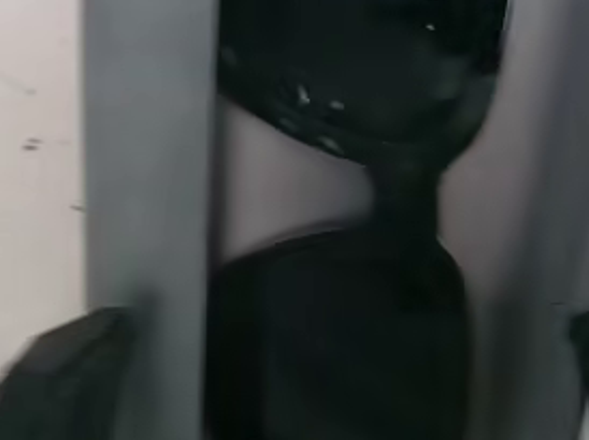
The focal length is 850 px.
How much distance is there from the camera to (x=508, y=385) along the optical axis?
0.166 m

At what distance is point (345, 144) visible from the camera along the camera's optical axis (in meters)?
0.145

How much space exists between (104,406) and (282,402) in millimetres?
61

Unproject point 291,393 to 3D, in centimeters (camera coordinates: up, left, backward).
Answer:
(-3.4, 0.1, -16.2)

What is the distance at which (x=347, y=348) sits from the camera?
158mm

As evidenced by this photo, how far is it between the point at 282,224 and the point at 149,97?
0.043m

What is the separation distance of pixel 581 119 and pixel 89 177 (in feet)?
0.263

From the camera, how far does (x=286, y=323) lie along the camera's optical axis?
0.518 ft

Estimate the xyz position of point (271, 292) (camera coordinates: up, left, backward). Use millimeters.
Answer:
(-14, 4, -157)

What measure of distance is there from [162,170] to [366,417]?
64 mm

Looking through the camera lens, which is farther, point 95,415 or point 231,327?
point 231,327

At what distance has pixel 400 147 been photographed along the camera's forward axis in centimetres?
14.3

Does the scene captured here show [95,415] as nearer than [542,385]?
Yes

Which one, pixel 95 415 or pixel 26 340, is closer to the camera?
pixel 95 415

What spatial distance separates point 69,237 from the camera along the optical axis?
16.5cm

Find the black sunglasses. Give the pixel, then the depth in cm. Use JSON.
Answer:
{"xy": [345, 335], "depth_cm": 15.7}

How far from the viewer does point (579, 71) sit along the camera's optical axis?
5.59 inches

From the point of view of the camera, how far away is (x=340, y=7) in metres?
0.136
